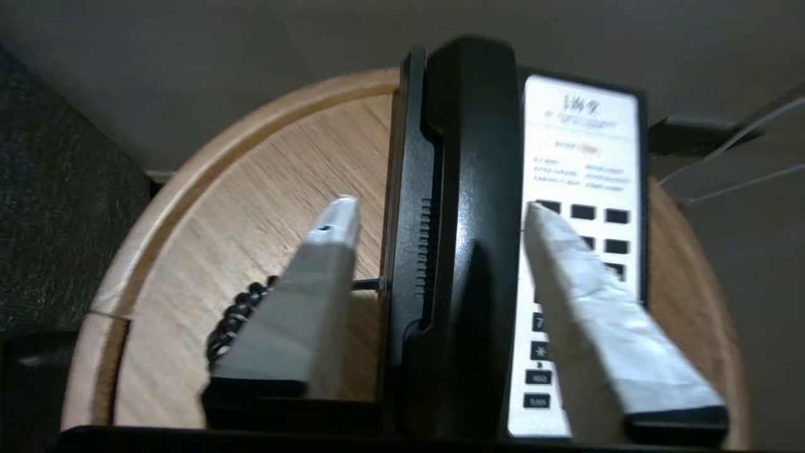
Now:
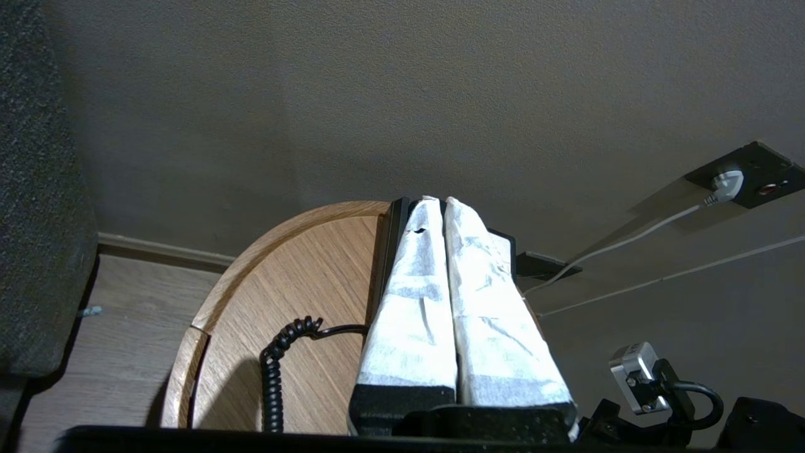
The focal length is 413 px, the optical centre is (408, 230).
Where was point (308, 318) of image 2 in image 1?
[271, 280]
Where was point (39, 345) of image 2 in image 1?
[88, 301]
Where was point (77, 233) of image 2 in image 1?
[91, 178]
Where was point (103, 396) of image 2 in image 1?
hidden
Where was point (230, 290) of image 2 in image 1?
[152, 248]
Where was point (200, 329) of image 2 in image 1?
[108, 315]
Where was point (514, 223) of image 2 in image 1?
[647, 73]
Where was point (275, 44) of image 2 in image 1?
out of view
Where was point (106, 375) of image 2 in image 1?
hidden
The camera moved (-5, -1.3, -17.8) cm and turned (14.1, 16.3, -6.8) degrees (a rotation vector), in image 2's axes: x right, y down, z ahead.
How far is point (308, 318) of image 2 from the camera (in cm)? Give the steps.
In image 1: (271, 280)
Lens distortion: small
Without the rotation = (271, 280) rotated by (-14.1, -16.3, 6.8) degrees = (94, 377)
Parallax in x = 94 - 308 = -214 px
Pixels from centre = 94 - 408 = -314 px
Depth = (focal length · move right - pixels from centre · move ahead) / parallax = (413 · (-5) - (-314) · (-17.8)) / (-214) = (-2065 - 5589.2) / (-214) = -7654.2 / (-214) = 35.8 cm
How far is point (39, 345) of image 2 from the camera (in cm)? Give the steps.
In image 1: (88, 301)
Lens distortion: small
Without the rotation = (88, 301) rotated by (-14.1, -16.3, 6.8) degrees = (-224, 395)
Parallax in x = -224 - 39 = -263 px
Pixels from centre = -224 - 408 = -632 px
Depth = (focal length · move right - pixels from centre · move ahead) / parallax = (413 · (-5) - (-632) · (-17.8)) / (-263) = (-2065 - 11249.6) / (-263) = -13314.6 / (-263) = 50.6 cm
